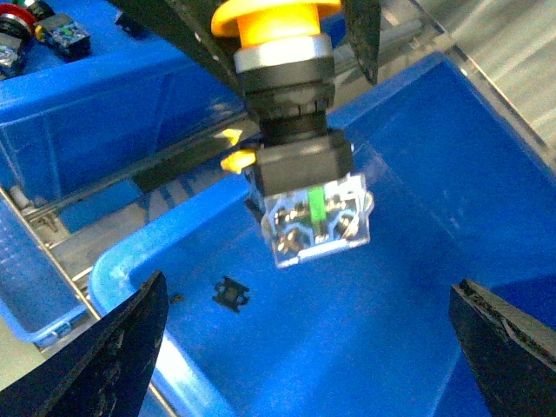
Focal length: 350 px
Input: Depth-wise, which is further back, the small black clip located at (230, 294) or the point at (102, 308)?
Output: the small black clip located at (230, 294)
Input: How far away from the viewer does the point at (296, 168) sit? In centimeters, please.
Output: 9.6 cm
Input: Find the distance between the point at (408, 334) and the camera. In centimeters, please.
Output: 43.7 cm
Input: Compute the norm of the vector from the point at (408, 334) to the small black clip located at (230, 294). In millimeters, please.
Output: 240 mm
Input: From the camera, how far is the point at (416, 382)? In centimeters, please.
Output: 40.9 cm
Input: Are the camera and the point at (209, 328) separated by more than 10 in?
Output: yes
